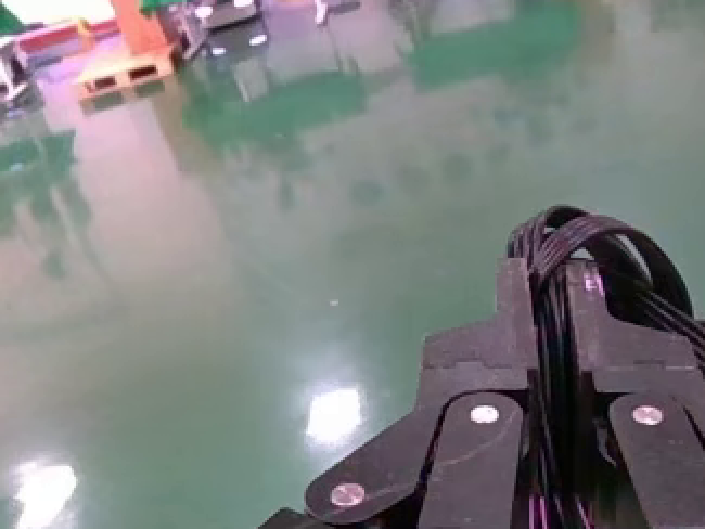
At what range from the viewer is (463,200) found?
3248 mm

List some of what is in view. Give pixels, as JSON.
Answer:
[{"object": "black cables", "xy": [554, 384]}]

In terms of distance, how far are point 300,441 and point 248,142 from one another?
2324mm

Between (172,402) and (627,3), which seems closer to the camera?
(172,402)

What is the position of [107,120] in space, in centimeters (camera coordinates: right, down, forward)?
(-129.4, -77.5, 533.6)

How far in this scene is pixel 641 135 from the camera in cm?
332.8

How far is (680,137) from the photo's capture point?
10.622ft

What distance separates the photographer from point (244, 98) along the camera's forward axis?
16.501ft

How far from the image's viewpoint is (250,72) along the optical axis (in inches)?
215.76

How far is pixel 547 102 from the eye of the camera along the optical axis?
3.87 metres

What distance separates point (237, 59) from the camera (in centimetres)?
583.8

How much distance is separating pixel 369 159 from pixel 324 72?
1.44m

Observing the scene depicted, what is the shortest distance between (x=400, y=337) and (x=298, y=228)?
92.5 cm

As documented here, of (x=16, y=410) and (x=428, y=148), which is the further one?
(x=428, y=148)

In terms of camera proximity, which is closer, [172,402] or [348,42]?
[172,402]

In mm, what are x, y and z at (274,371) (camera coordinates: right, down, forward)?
(-201, 289, 2593)

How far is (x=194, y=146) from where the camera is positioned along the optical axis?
14.891 ft

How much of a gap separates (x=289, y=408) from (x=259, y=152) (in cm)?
200.7
